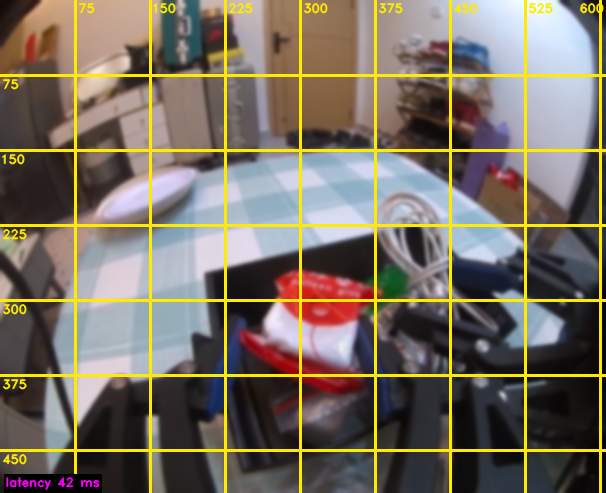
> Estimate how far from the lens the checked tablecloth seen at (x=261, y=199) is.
Along the camera's viewing axis, the checked tablecloth seen at (x=261, y=199) is 0.368 m out.
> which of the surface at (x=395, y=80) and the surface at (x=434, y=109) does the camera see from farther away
For the surface at (x=395, y=80) versus the surface at (x=434, y=109), the deeper object is the surface at (x=395, y=80).
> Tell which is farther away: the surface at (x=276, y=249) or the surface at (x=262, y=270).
Ranking the surface at (x=276, y=249) and the surface at (x=262, y=270) by depth, the farther comes out as the surface at (x=276, y=249).
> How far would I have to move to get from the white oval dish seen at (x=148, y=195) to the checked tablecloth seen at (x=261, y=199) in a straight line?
In the real scene, the white oval dish seen at (x=148, y=195) and the checked tablecloth seen at (x=261, y=199) are separated by 0.218 m, point to point.
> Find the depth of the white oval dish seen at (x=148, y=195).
The camera sees the white oval dish seen at (x=148, y=195) at a depth of 0.373 m.
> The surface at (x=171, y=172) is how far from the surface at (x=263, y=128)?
The surface at (x=263, y=128) and the surface at (x=171, y=172) are 1.968 m apart.
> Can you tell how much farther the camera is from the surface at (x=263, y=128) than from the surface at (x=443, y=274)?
The surface at (x=263, y=128) is farther from the camera than the surface at (x=443, y=274) by 1.981 m.
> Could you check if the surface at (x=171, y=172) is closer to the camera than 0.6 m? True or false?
True
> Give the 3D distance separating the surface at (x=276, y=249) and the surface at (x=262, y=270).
The vector from the surface at (x=276, y=249) to the surface at (x=262, y=270) has a length of 0.120 m.
